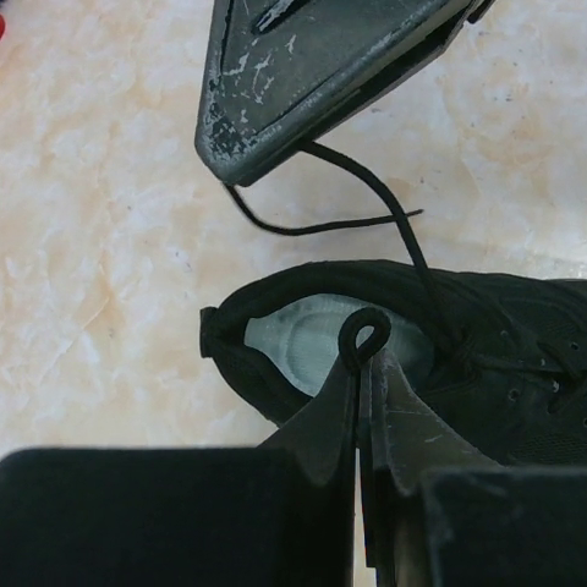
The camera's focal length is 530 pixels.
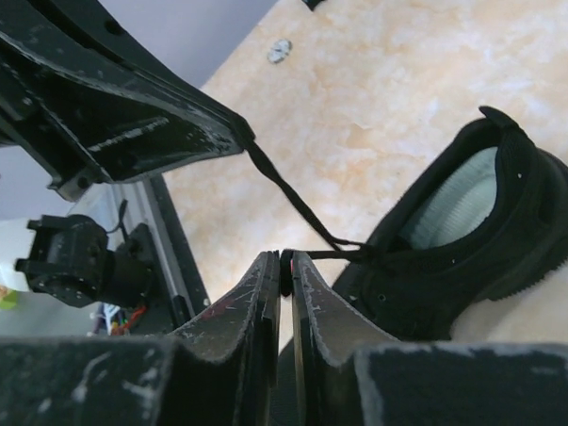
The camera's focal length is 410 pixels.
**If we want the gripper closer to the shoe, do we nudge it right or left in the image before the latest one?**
right

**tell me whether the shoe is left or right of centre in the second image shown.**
right

